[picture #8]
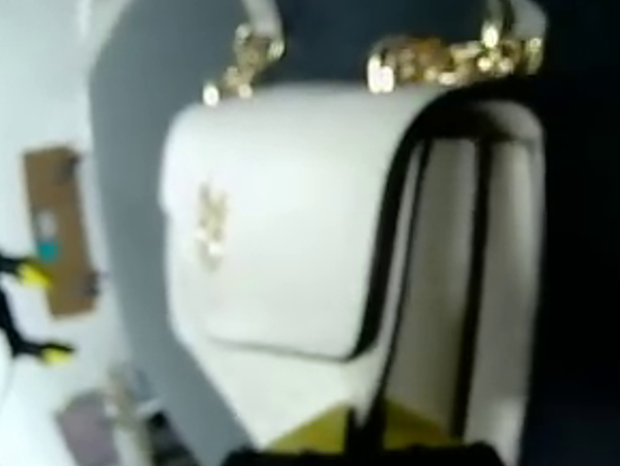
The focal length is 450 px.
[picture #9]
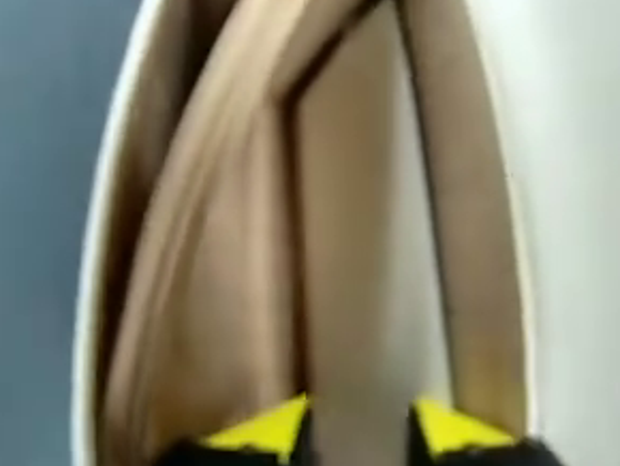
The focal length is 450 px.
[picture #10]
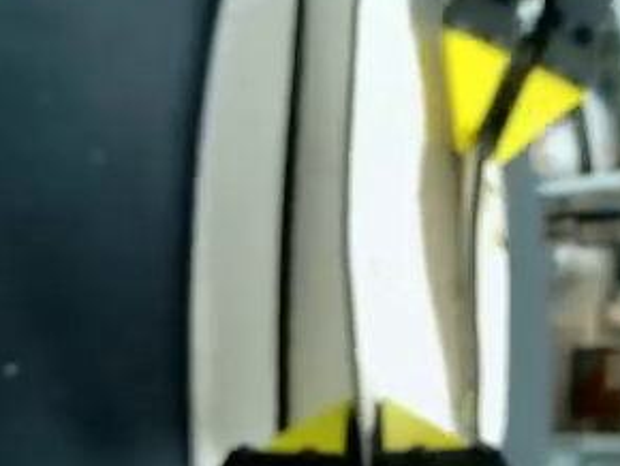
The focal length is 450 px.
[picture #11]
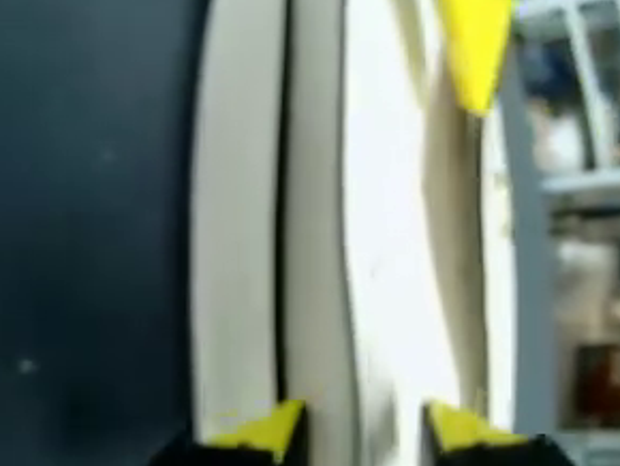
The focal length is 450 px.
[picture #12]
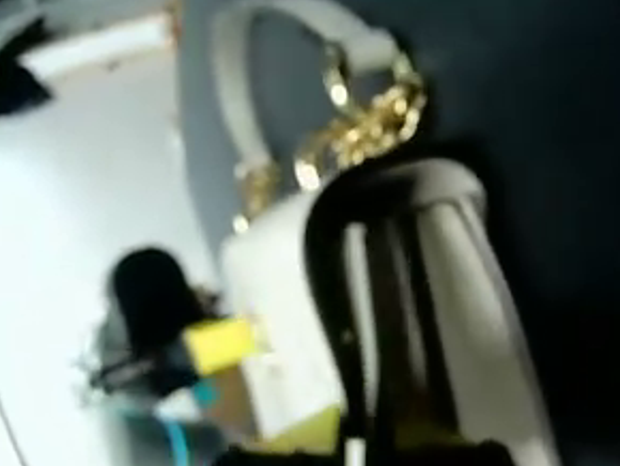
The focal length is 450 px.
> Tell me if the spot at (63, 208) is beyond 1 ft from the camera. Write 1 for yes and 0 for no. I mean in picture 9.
0
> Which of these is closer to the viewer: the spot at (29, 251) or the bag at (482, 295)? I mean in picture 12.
bag at (482, 295)
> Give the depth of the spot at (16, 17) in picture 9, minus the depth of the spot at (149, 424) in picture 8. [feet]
-9.0
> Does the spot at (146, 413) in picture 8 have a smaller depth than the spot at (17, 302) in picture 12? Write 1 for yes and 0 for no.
0
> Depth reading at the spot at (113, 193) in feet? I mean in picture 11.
0.4
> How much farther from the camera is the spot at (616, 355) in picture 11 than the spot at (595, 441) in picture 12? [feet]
11.2
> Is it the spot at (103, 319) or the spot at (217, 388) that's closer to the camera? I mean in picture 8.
spot at (217, 388)
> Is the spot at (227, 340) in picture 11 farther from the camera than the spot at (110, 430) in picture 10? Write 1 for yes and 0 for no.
1
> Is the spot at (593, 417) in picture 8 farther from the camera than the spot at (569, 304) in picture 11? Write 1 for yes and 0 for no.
0
